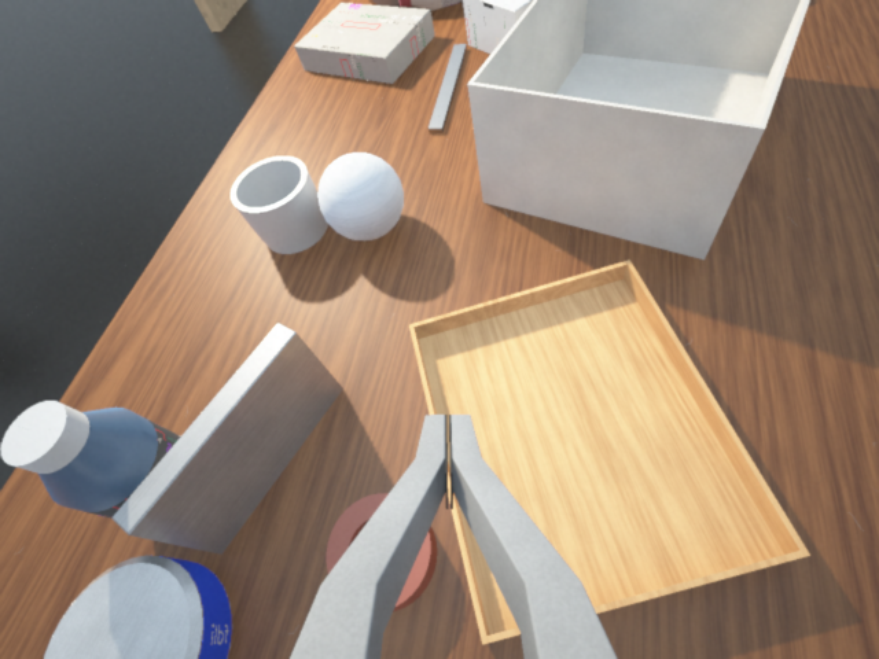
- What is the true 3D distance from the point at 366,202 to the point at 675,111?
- Around 11 in
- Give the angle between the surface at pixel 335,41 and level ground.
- Around 0 deg
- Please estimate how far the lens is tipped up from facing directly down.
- Around 33 deg
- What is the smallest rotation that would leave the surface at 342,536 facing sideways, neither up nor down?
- Around 89 deg
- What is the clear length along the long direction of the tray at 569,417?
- Around 7 in
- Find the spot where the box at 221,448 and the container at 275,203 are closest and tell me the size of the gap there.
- Around 5 in
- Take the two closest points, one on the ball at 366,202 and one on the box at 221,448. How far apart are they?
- Around 4 in
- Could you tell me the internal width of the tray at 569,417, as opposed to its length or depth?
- Around 6 in
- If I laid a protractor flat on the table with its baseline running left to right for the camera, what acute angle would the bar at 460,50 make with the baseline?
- Around 79 deg
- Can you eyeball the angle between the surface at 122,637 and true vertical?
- Around 90 deg
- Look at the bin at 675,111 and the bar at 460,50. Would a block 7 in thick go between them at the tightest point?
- No
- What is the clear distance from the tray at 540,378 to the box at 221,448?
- Around 2 in
